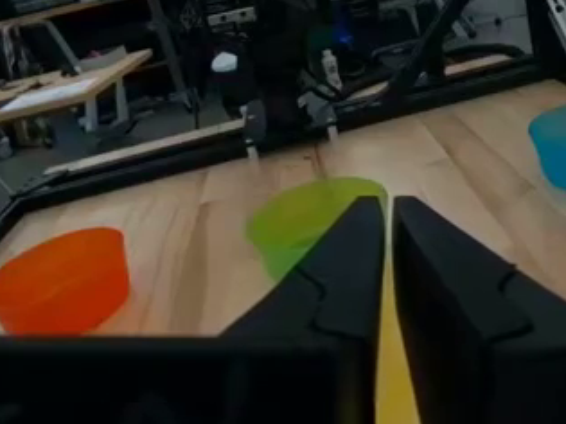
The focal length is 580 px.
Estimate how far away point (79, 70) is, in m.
2.25
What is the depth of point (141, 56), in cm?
233.4
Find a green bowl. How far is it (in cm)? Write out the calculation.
Position in the image: (290, 223)
Endpoints: (259, 249), (369, 180)
Apparent size = sqrt((369 - 259)^2 + (249 - 180)^2) = 130 px
True size ≈ 11.0 cm
Depth = focal length * true size / apparent size = 580 * 11.0 / 130 = 49.1 cm
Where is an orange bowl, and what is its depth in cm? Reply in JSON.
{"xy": [74, 286], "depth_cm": 45.9}
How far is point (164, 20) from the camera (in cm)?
363.7
